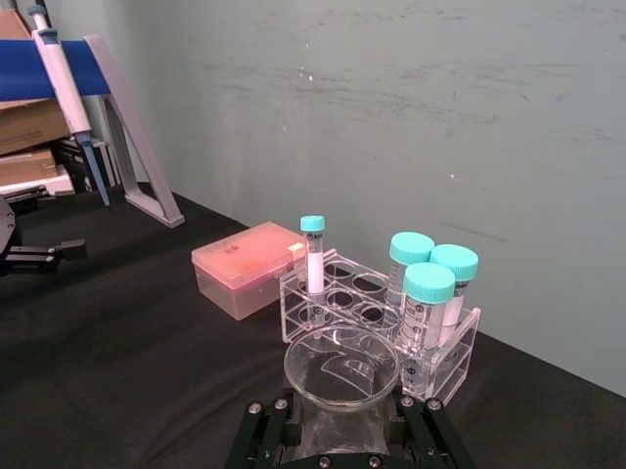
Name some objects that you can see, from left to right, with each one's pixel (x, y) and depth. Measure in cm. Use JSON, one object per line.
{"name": "brown cardboard box", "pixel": [23, 124], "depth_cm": 159.2}
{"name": "brown cardboard box", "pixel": [38, 164], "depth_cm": 160.9}
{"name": "pipette stand", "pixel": [119, 115], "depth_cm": 55.4}
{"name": "pink plastic box", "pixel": [241, 273], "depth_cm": 39.4}
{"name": "centrifuge tube with teal cap", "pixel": [313, 227], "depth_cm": 33.5}
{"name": "centrifuge tube with teal cap", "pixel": [406, 248], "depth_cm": 29.8}
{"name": "centrifuge tube with teal cap", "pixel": [427, 287], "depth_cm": 25.1}
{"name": "centrifuge tube with teal cap", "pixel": [463, 261], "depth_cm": 27.6}

